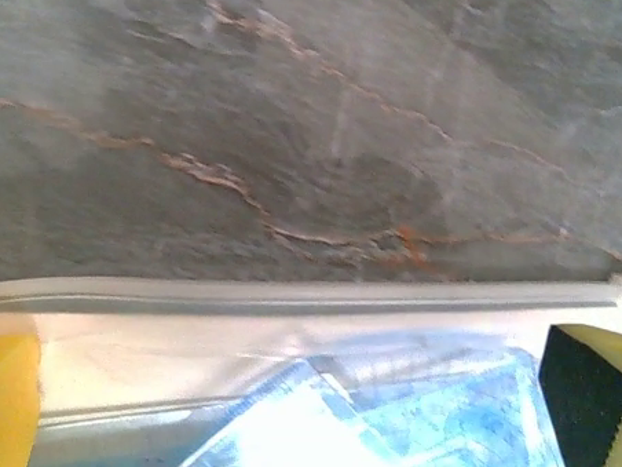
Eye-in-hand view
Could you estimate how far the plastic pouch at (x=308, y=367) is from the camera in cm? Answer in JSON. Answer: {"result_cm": 10.7}
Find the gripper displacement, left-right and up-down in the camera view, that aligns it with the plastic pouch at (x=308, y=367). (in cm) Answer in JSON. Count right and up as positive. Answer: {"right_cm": 0.3, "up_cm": -1.2}
